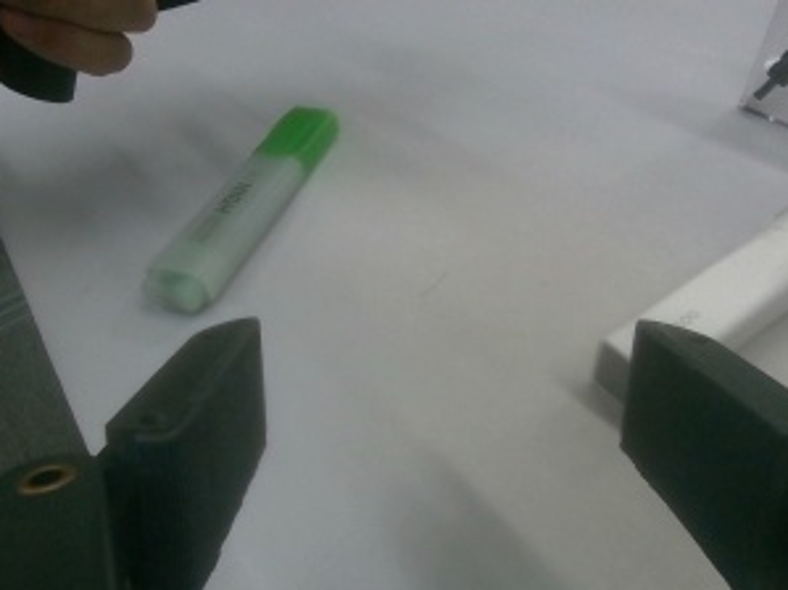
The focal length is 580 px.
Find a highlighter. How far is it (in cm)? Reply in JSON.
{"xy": [193, 269], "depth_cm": 18.8}
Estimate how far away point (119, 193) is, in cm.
24.5
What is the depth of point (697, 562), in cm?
13.0
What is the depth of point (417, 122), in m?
0.268
